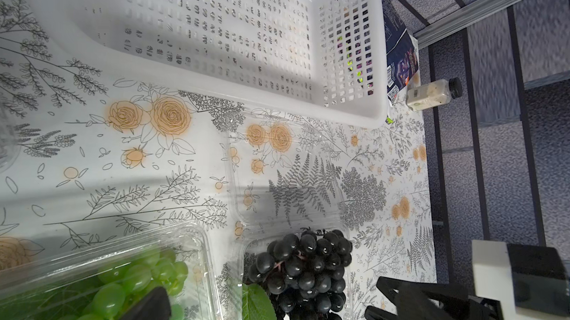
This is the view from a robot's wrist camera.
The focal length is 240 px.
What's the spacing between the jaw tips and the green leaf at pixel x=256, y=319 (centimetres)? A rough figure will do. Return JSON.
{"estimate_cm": 16}
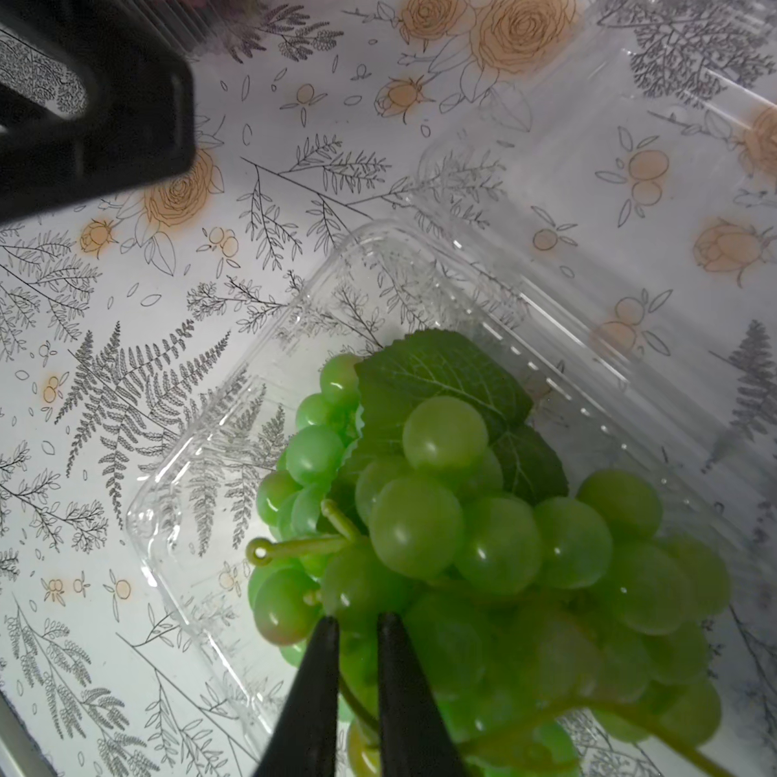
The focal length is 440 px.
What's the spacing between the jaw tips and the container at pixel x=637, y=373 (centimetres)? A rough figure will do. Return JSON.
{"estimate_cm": 13}
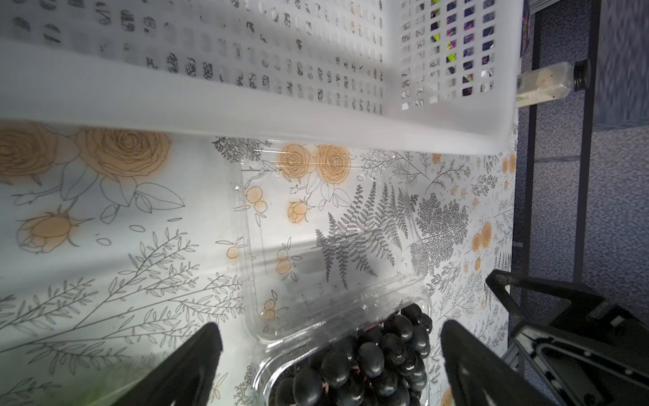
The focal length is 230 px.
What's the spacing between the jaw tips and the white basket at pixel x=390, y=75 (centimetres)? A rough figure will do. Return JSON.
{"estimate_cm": 23}
